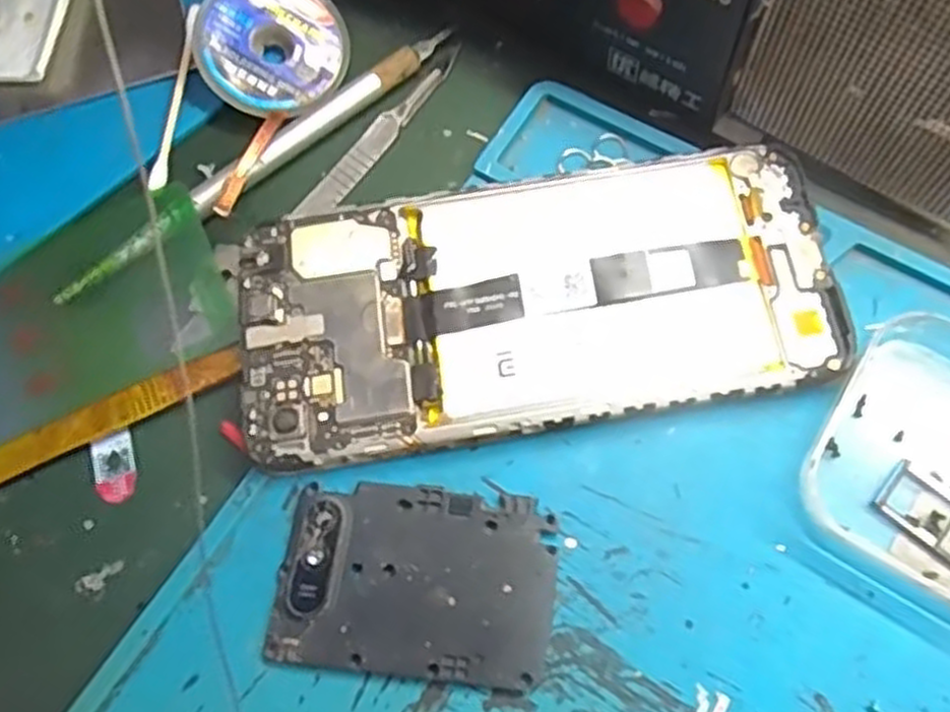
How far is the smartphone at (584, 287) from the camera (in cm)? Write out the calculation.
Edge pixels: (241, 357), (826, 255)
Real size across the line of sight: about 16.4 cm
Size in the image = sqrt((826 - 241)^2 + (357 - 255)^2) = 594 px
Focal length: about 790 px
Depth = focal length * real size / size in the image = 790 * 16.4 / 594 = 21.8 cm
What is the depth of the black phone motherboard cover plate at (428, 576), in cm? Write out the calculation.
Edge pixels: (282, 563), (555, 599)
Real size across the line of sight: about 6.8 cm
Size in the image = sqrt((555 - 282)^2 + (599 - 563)^2) = 275 px
Depth = focal length * real size / size in the image = 790 * 6.8 / 275 = 19.5 cm
